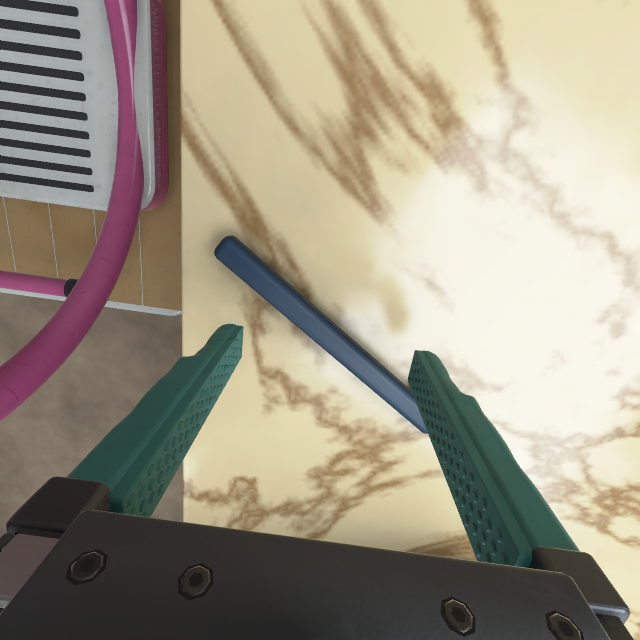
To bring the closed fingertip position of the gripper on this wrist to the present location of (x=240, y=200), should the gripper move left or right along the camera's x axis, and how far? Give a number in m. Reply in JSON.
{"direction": "left", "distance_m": 0.044}

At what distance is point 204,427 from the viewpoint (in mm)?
224

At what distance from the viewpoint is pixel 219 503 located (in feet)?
0.806

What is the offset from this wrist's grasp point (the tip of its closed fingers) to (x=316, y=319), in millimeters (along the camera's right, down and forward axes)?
(-5, -16, 16)

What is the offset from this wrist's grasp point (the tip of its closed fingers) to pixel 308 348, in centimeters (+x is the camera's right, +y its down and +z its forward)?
(-1.0, 0.0, 3.5)

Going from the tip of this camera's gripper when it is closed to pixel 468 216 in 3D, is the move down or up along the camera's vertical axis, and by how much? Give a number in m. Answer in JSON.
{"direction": "up", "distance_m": 0.068}

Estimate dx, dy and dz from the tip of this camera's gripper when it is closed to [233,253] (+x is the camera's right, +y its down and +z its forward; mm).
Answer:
(-46, -49, 6)

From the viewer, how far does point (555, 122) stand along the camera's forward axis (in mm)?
158

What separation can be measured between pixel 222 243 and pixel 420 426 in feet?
0.489

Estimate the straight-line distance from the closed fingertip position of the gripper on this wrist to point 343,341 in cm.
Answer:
2.2

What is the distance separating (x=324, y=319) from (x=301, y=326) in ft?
0.042

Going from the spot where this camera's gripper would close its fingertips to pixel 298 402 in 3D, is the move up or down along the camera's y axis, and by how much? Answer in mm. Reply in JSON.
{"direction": "down", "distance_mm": 35}

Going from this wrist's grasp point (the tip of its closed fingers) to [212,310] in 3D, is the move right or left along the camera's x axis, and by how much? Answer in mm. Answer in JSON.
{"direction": "left", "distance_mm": 64}

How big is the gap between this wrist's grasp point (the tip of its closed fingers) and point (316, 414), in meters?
0.066

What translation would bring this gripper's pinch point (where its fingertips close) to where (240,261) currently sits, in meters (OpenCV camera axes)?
(-0.043, -0.045, 0.007)

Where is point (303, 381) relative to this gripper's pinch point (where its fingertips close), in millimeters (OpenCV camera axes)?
(-13, 21, 42)

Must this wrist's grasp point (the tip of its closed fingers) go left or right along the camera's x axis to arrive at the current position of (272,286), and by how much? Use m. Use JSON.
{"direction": "left", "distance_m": 0.028}

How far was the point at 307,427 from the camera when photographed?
221 mm

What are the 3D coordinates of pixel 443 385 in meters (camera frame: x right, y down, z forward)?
(0.047, 0.025, 0.133)
